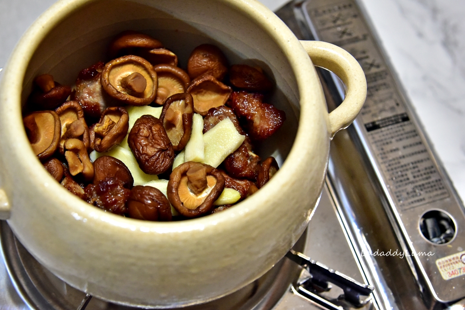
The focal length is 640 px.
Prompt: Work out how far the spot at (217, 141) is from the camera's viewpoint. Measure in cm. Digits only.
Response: 42.4

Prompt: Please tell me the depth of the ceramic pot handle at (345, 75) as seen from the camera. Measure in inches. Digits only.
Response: 16.2

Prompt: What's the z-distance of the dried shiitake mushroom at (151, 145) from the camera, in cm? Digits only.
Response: 40.0

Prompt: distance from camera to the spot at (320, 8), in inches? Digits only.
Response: 22.7

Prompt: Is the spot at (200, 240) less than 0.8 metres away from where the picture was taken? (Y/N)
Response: Y.

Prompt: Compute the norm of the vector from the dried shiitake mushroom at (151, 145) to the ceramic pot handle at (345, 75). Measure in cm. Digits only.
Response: 13.3

